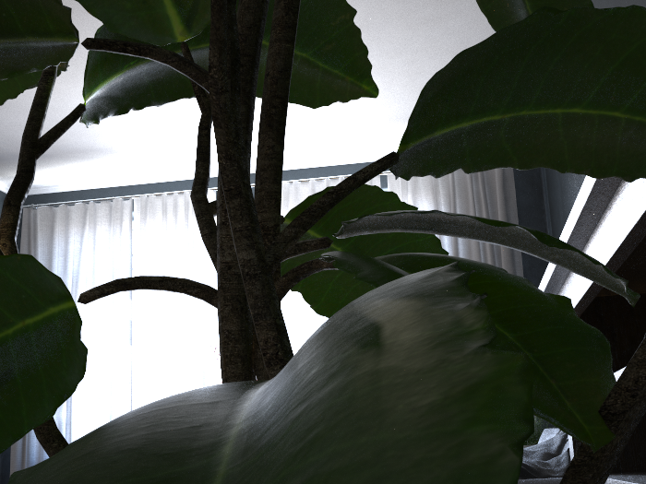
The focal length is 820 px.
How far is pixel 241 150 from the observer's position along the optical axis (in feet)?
1.16

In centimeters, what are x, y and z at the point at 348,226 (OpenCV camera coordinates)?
(1, -1, 39)

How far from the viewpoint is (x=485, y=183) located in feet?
19.8

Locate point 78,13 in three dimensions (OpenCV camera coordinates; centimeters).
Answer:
(-126, -118, 431)

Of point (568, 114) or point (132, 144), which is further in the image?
point (132, 144)

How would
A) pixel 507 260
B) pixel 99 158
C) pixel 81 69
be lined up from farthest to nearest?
pixel 99 158
pixel 507 260
pixel 81 69

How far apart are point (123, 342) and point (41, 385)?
6.06 m

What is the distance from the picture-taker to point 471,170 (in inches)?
17.9

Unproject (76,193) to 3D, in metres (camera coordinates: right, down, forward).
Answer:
(-2.02, -0.40, 6.80)

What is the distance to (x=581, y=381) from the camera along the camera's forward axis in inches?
12.0

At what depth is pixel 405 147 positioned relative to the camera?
15.0 inches

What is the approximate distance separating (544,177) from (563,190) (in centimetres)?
93

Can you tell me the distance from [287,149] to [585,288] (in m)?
4.55

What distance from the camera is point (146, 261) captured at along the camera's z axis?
6342mm

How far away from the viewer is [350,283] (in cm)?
63

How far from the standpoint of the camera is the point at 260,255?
35cm

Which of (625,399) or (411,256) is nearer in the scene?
(625,399)

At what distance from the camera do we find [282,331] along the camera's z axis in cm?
34

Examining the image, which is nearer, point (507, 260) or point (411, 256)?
point (411, 256)

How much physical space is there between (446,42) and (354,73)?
13.9ft

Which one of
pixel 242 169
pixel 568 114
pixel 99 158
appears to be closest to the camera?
pixel 242 169

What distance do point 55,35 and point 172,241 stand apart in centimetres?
605

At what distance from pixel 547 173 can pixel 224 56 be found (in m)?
5.77
